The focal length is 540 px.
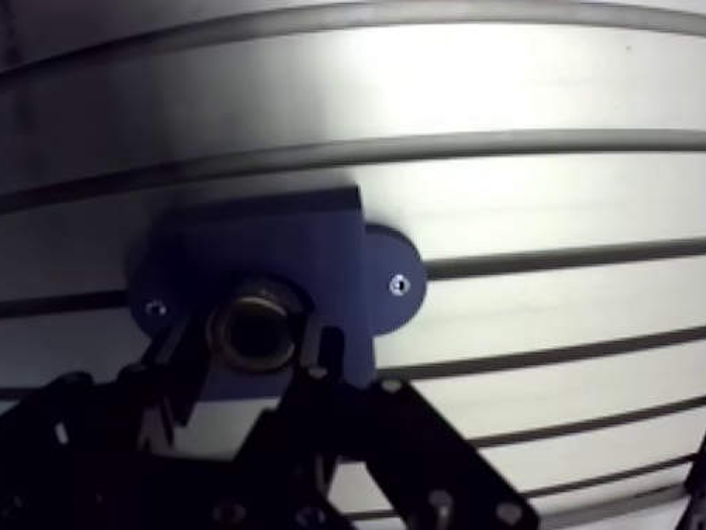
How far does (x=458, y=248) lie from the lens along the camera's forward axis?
0.209m

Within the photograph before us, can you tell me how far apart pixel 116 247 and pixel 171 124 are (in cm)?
5.6

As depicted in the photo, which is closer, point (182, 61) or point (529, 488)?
point (182, 61)

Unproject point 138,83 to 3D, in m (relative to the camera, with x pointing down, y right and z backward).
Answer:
(-0.066, -0.077, -0.176)

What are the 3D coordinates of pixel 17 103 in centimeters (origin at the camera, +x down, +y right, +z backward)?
(-6.4, -13.1, -17.5)

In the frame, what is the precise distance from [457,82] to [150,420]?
14.6cm

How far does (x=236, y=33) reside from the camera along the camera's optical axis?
176 millimetres

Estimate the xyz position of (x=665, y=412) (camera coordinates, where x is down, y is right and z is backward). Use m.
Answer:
(0.082, 0.177, -0.260)

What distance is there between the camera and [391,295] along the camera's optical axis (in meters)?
0.206

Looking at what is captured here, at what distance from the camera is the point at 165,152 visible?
0.188 metres

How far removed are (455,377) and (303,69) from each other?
0.147 m

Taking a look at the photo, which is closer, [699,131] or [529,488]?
[699,131]

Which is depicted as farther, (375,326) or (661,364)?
(661,364)

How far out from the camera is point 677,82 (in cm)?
18.0

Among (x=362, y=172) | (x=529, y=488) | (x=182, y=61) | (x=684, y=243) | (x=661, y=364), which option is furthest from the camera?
(x=529, y=488)

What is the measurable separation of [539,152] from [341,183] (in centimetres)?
7.6

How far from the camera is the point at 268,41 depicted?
0.172 meters

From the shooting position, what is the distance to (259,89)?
18.0cm

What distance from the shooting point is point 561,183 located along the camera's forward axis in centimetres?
19.9

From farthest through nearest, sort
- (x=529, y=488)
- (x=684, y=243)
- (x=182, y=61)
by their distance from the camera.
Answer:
(x=529, y=488) → (x=684, y=243) → (x=182, y=61)

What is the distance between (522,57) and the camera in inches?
6.97

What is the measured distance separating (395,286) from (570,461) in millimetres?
157

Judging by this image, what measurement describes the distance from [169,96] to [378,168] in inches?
3.16
